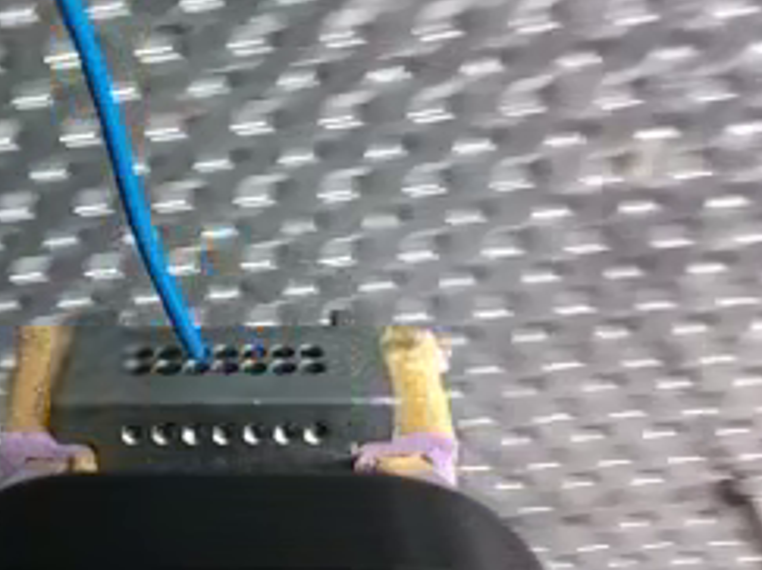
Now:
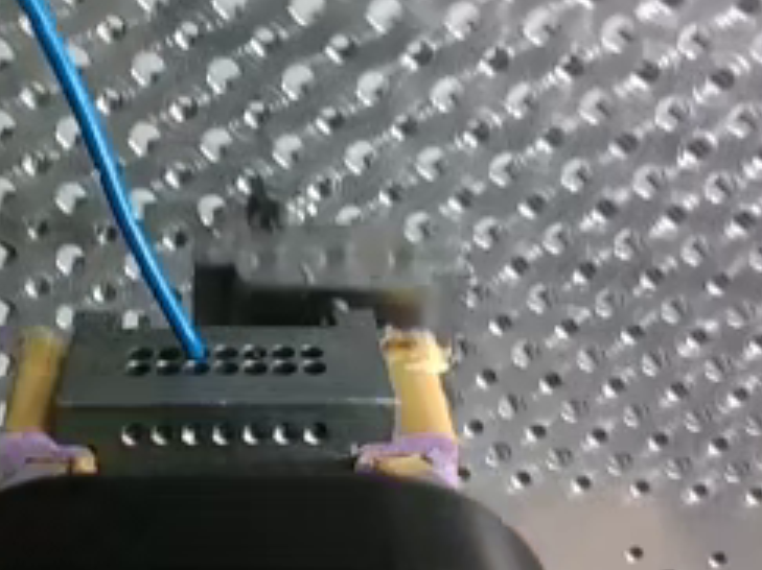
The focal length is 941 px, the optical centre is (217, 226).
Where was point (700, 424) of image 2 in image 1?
out of view
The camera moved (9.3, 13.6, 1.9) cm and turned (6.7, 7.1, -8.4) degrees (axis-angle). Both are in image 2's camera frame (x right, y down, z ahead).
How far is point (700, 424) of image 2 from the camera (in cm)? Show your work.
Match in image 1: out of view, so can't triangulate
Depth by eye ≈ 30.2 cm
